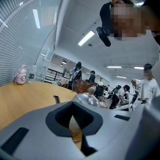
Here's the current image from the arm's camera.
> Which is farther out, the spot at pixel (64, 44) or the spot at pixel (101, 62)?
The spot at pixel (101, 62).
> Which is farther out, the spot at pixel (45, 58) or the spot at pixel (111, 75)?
The spot at pixel (111, 75).
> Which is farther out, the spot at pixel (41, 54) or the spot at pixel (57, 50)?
The spot at pixel (57, 50).
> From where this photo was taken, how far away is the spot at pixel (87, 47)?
Approximately 334 cm.
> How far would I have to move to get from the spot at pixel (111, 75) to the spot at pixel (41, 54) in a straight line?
Approximately 727 cm.
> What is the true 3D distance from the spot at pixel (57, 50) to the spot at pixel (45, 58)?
Approximately 182 cm.
